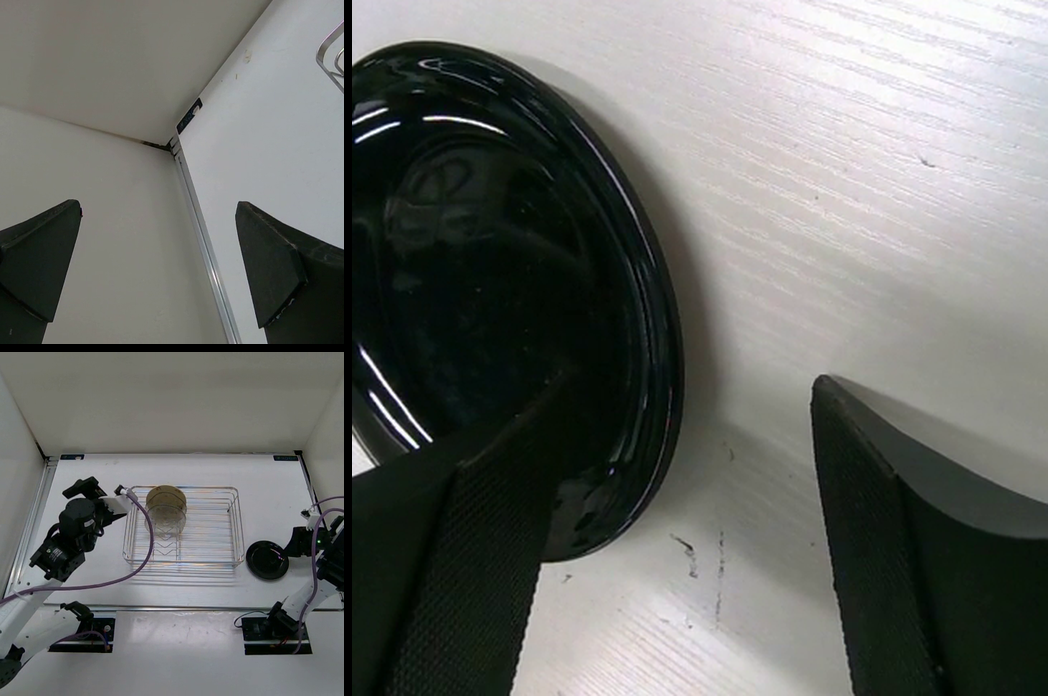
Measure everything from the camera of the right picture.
Horizontally speaking, is the glossy black plate at [476, 278] right of the tool tip?
Options: Yes | No
=> No
Estimate how much forward motion is left before the fingertips draw even with the glossy black plate at [476, 278].
Options: 4.2 cm | 7.1 cm | 1.5 cm | 2.6 cm
=> 4.2 cm
